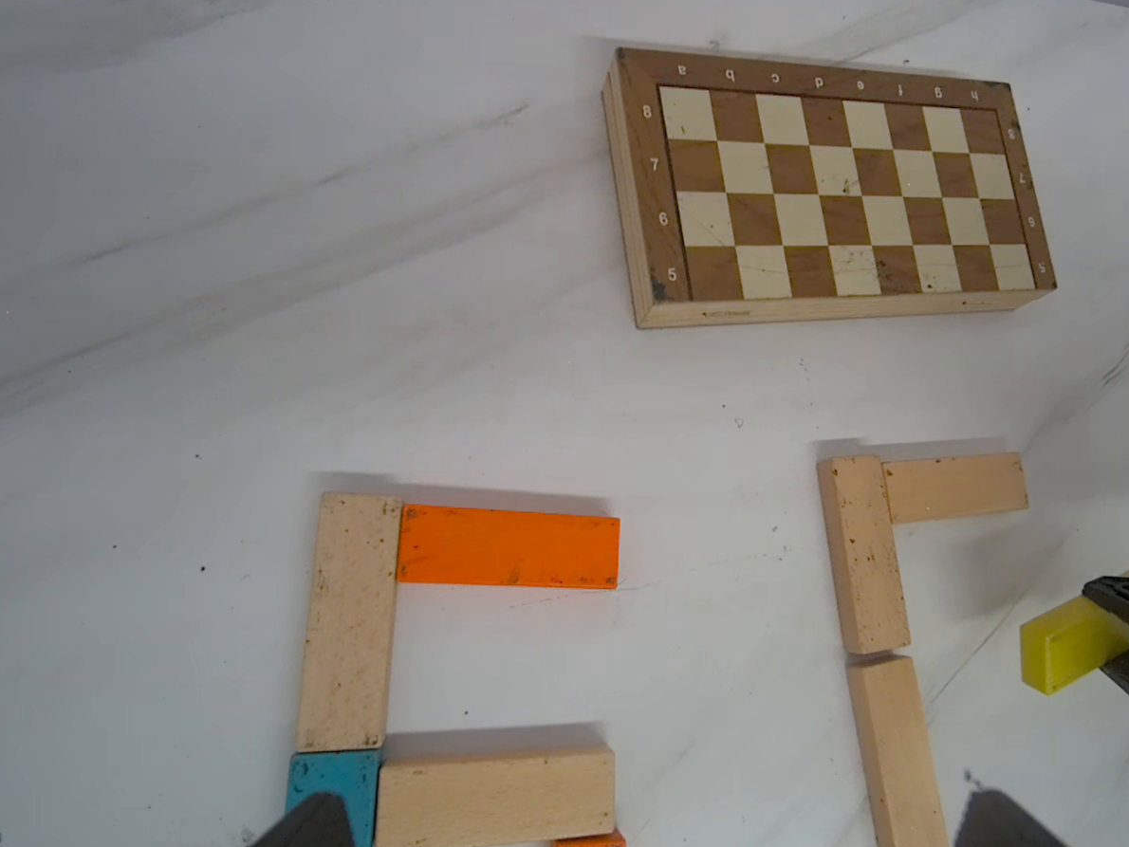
<question>I'd like the real length of the orange block at (461, 545), please. [inches] Round it. Just the number.</question>
<answer>3</answer>
